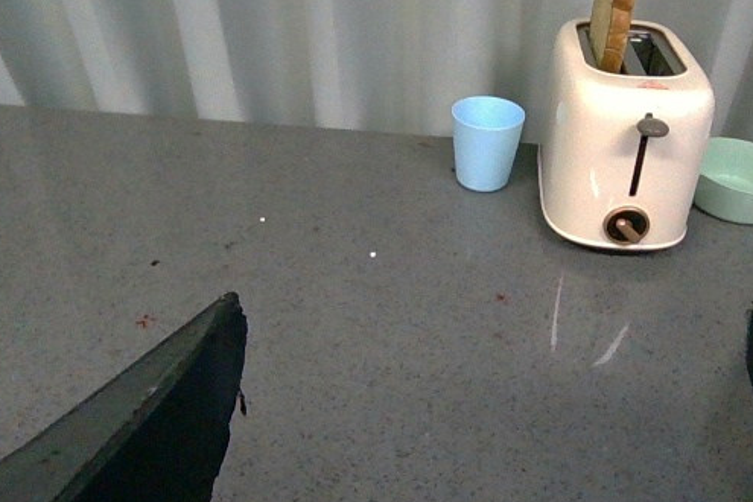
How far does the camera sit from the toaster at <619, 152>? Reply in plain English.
The toaster at <619, 152> appears at a camera distance of 50.6 centimetres.
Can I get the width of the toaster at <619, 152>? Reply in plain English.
In reality, the toaster at <619, 152> is 13.3 centimetres wide.
